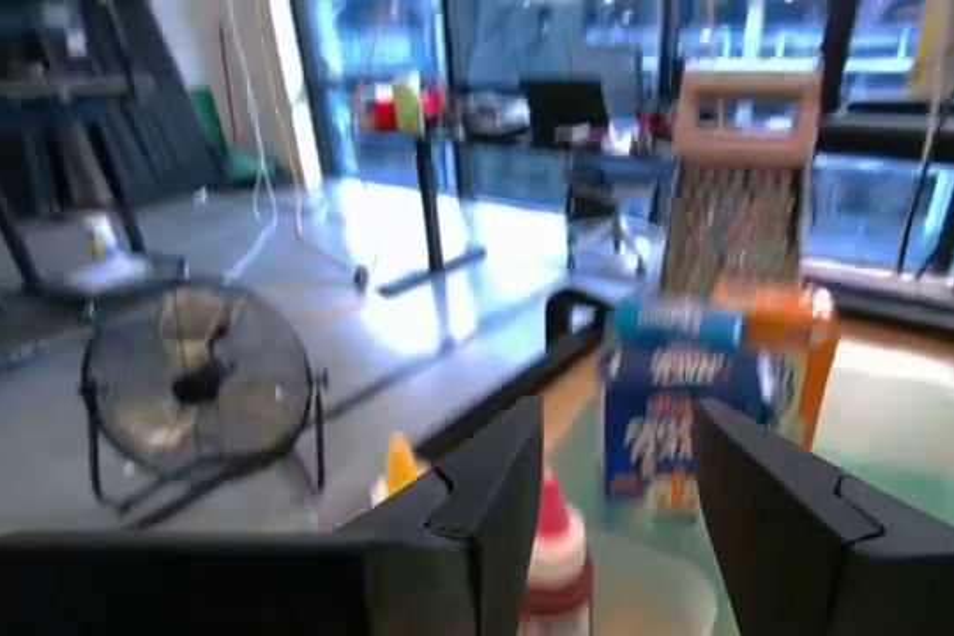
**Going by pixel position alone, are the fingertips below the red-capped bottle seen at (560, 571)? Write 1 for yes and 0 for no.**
0.

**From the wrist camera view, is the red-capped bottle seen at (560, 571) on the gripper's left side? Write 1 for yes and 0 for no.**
1

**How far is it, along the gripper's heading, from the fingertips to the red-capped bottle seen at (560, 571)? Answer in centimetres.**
6.9 cm ahead.

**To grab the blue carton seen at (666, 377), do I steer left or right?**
Right, that's it.

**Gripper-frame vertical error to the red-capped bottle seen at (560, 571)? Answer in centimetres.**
Move 10.2 cm down.

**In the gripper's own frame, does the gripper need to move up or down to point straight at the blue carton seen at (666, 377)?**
Move the gripper down.

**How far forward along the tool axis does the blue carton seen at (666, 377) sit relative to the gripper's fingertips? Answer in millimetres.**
Roughly 138 mm.

